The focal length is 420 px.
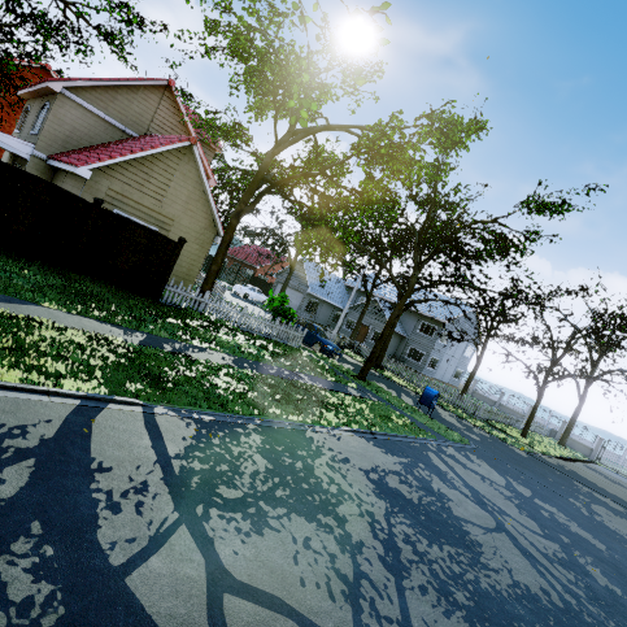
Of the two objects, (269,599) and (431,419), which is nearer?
(269,599)

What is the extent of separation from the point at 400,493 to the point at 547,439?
1482 inches

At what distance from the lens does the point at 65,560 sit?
10.6ft

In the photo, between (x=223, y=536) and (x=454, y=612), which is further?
(x=454, y=612)

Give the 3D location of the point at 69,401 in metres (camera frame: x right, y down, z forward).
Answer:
(-3.40, 1.24, 5.72)

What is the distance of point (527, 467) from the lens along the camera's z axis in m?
18.4

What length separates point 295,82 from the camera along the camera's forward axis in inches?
162

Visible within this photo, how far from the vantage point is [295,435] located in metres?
8.63

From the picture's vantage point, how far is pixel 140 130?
20.9 meters

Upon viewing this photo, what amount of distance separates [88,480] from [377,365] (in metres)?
28.7

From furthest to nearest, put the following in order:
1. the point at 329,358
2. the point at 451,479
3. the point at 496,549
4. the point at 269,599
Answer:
the point at 329,358 > the point at 451,479 > the point at 496,549 > the point at 269,599

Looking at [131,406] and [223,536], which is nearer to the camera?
[223,536]

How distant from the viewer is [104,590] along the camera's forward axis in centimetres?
312

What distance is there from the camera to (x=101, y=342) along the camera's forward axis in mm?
8319

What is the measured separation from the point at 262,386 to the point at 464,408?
23260mm

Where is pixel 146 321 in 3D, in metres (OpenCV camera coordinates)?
(-4.74, 0.24, 11.65)

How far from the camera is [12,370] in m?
5.48

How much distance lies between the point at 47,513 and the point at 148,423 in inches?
100

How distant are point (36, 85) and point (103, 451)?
72.5ft

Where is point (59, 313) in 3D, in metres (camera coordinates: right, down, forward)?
(-5.52, 0.01, 8.89)

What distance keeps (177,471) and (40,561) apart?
2122mm

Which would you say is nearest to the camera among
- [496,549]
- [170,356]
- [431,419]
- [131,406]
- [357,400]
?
[131,406]

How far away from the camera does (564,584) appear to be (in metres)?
7.40
